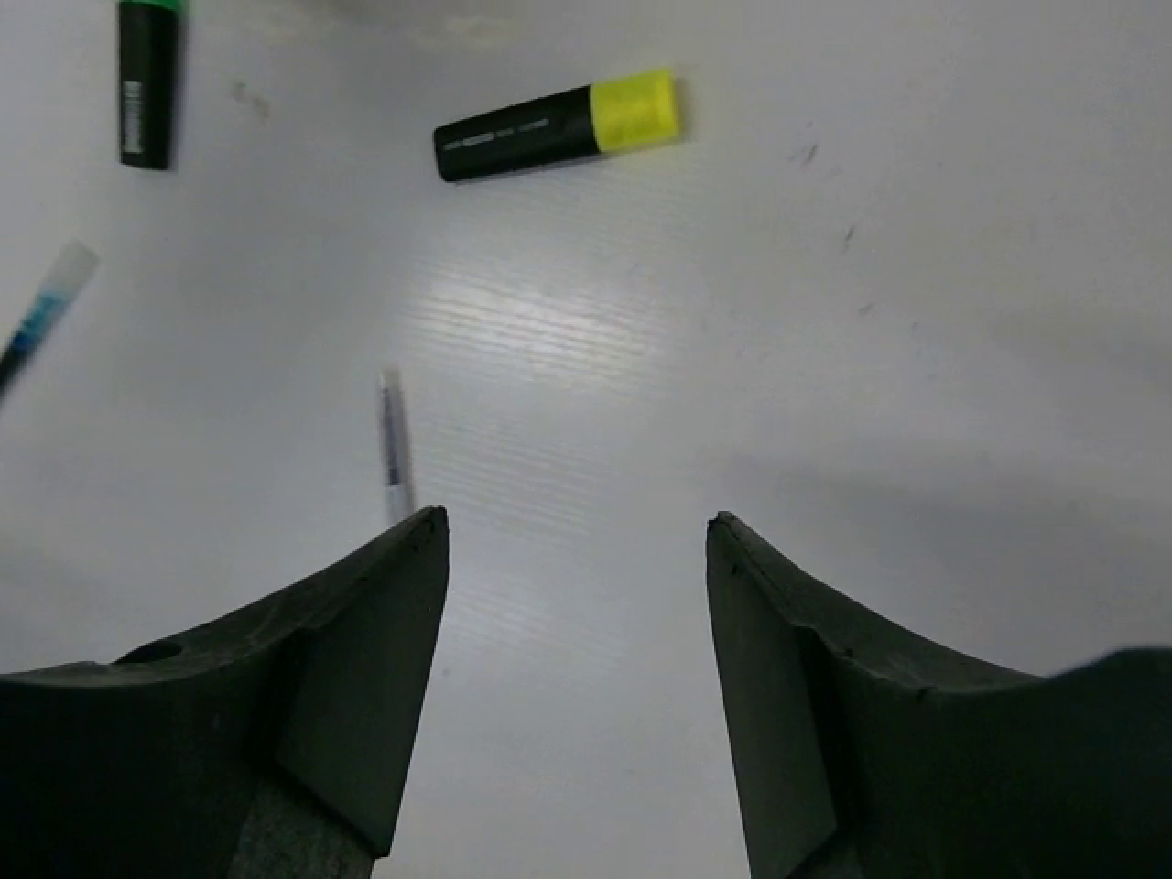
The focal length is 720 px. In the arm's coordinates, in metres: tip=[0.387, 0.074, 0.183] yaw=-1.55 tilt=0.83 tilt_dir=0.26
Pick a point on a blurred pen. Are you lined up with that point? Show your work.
Blurred pen: at (43, 312)
Where the gripper would land if it went straight down: (690, 452)
Gap right in the picture: about -0.341 m
Gap up in the picture: about 0.067 m
Picture right, in the arm's axes = (cos(yaw), sin(yaw)) = (cos(-1.55), sin(-1.55)) = (0.021, -1.000)
Picture up, in the arm's axes = (-sin(yaw), cos(yaw)) = (1.000, 0.021)
Move = gap right * picture right + gap up * picture up = -0.341 * (0.021, -1.000) + 0.067 * (1.000, 0.021) = (0.060, 0.342) m
Target = tip + move = (0.387, 0.074) + (0.060, 0.342) = (0.447, 0.416) m
Length of the move = sqrt(0.060^2 + 0.342^2) = 0.347 m
Lined up (within 0.02 m)? 0.347 >= 0.02, so no
